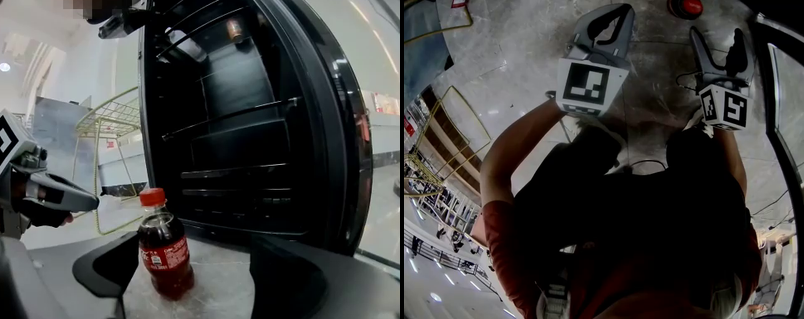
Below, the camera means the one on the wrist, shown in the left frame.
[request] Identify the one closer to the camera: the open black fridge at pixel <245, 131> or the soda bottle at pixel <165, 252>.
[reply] soda bottle
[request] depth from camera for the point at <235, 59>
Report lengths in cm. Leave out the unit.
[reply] 47.4
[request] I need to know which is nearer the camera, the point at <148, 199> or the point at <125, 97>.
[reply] point at <148, 199>
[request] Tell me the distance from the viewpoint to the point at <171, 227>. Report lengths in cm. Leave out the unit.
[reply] 12.2
